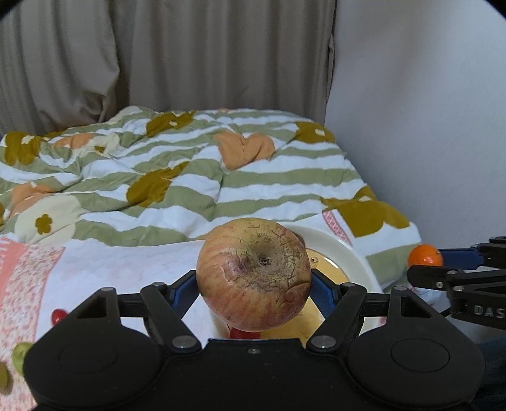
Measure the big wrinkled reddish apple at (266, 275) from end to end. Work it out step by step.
Real span ≈ 6.3 cm
Edges: (196, 275), (310, 275)
Span in pixels = 310 − 196 = 114 px
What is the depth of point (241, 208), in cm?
64.3
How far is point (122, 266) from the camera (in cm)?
28.4
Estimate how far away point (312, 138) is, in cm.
92.3
